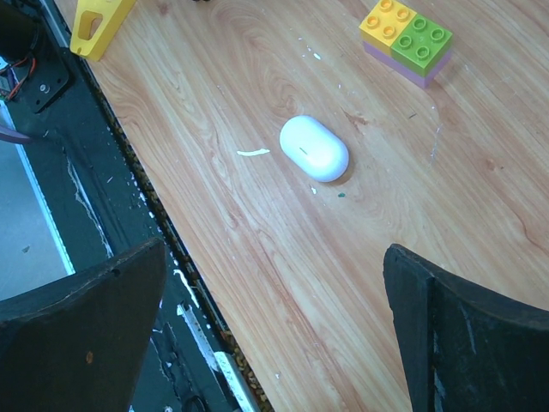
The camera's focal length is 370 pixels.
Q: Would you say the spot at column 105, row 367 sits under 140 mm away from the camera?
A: yes
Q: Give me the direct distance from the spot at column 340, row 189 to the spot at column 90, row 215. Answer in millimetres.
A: 277 mm or so.
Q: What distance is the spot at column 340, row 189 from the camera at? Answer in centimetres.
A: Close to 31.6 cm.
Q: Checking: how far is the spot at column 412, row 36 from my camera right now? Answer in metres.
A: Maybe 0.269 m.
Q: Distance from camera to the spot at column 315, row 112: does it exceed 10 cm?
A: yes
